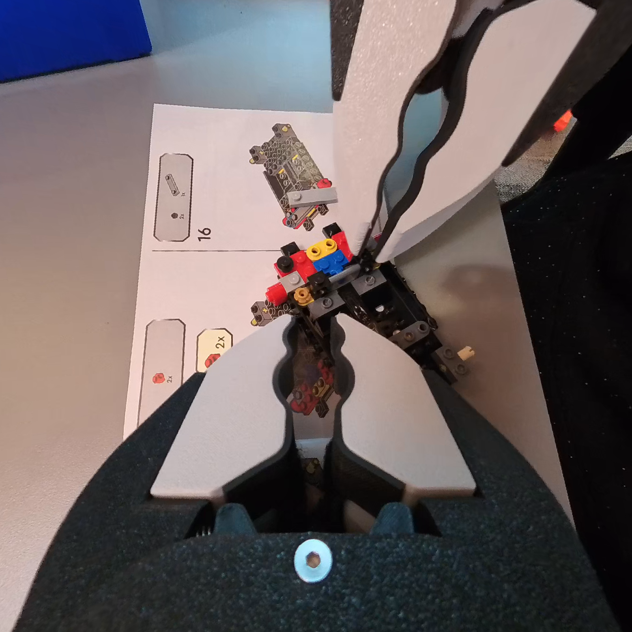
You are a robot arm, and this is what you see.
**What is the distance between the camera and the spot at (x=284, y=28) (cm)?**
~23.1 centimetres

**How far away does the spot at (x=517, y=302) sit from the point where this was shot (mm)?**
~172 millimetres

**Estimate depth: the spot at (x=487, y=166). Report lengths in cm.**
~11.6 centimetres

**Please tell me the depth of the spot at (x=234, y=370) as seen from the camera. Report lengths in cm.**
~9.5 centimetres

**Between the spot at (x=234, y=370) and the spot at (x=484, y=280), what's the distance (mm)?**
~145 millimetres

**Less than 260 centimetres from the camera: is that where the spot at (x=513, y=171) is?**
yes

